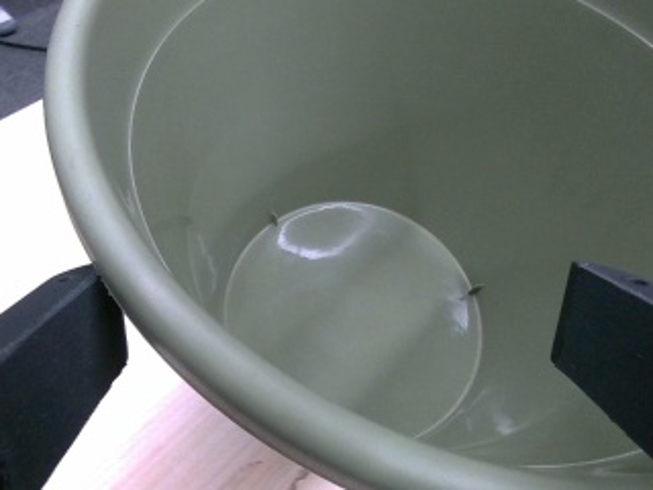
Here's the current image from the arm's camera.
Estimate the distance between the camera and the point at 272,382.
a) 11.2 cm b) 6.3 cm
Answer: b
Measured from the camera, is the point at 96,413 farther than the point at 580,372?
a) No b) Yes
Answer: b
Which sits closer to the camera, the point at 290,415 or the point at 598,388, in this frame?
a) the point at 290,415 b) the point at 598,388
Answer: a
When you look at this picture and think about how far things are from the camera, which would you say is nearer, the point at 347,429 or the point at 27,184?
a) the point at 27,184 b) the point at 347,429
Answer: b
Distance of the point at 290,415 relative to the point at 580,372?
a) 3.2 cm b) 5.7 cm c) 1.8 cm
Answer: b
